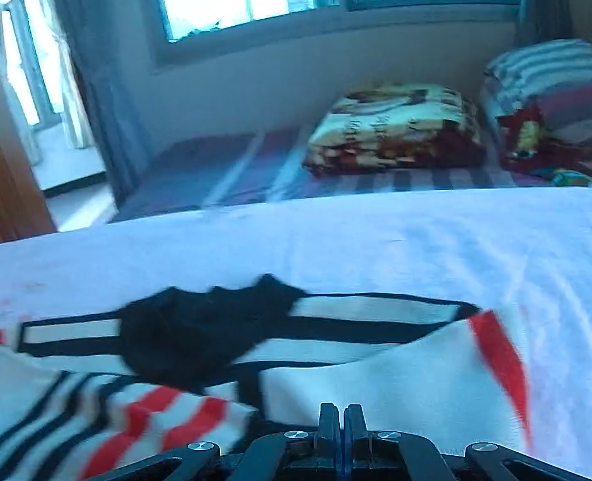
Q1. At what distance from the camera does the red hem at [505, 368] appear?
A1. Its depth is about 8.0 inches.

Q2. Which is farther away in this picture, the striped pillow at [570, 81] or the garment at [400, 380]?
A2. The striped pillow lies farther out.

Q3. What is the depth value of pixel [426, 333]?
A3. Around 10.2 inches.

Q4. Which has more distance from the camera: the striped sheet at [224, 175] or the folded patterned blanket at [394, 131]?
A4. That's the striped sheet.

Q5. Which is farther away in this picture, pixel [547, 294] or pixel [133, 142]?
A5. Pixel [133, 142] is the farther one.

